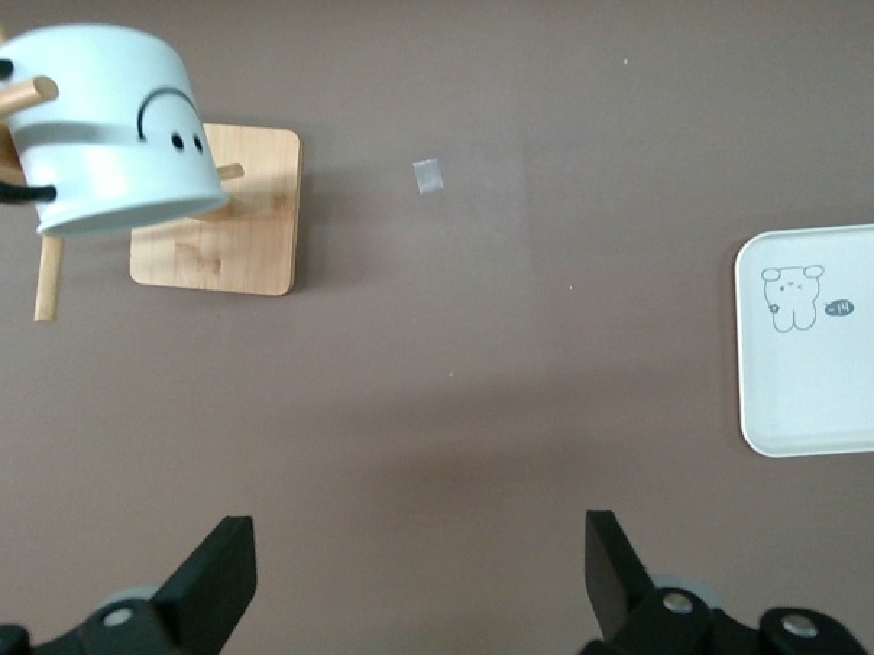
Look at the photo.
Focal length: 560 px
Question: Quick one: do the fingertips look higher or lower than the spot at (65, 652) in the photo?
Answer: higher

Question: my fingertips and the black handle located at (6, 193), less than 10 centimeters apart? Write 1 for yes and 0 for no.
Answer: 0

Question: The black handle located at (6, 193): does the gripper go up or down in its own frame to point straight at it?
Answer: up

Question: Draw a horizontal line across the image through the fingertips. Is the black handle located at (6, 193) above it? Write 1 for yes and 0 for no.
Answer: 1

